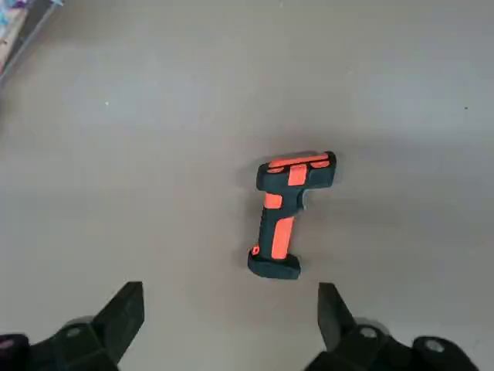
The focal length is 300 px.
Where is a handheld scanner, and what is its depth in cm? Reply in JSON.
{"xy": [282, 216], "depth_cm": 41.2}
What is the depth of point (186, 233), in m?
0.469
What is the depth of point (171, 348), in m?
0.518
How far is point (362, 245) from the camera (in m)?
0.470
